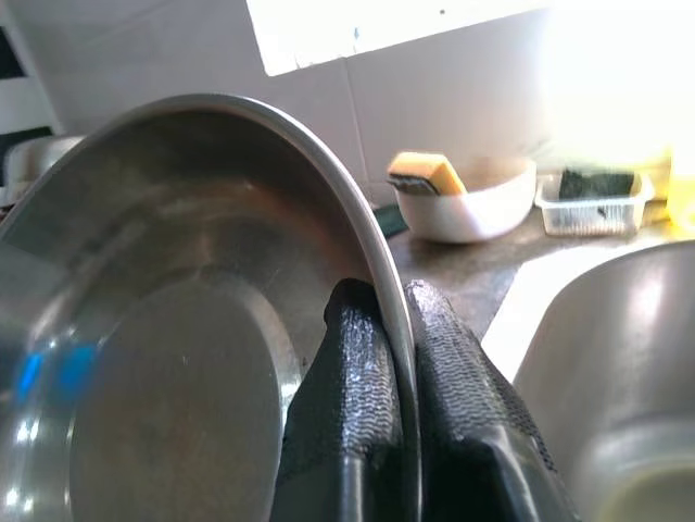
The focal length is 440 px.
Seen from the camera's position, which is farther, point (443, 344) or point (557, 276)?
point (557, 276)

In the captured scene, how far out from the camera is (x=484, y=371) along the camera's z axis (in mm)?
65

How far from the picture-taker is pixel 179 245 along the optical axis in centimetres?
16.0

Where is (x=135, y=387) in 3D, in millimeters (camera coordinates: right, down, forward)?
(-75, 46, 154)

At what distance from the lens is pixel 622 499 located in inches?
13.87

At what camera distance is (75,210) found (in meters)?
0.159

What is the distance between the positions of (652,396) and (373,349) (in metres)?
0.401

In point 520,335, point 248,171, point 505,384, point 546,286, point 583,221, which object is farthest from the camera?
point 583,221

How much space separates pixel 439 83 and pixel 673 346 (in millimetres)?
335

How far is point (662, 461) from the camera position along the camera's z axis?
364 mm

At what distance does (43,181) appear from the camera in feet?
0.501

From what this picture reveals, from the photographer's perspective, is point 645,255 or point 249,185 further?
point 645,255

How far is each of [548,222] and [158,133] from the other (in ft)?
1.157

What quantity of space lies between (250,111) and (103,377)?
119 mm

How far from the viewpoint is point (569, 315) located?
1.053 ft

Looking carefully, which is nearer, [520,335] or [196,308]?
[196,308]

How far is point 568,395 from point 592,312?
65 millimetres

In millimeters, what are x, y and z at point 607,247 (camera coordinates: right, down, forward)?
(211, -7, 359)

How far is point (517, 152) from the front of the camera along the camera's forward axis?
46.5cm

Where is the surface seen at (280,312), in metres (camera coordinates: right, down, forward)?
(-0.021, 0.018, 0.137)

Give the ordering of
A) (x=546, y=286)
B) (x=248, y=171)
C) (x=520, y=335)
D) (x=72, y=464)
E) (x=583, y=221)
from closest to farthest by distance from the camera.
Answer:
(x=248, y=171) → (x=72, y=464) → (x=520, y=335) → (x=546, y=286) → (x=583, y=221)

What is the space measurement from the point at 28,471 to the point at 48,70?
3.299 ft

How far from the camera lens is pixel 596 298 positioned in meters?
0.337
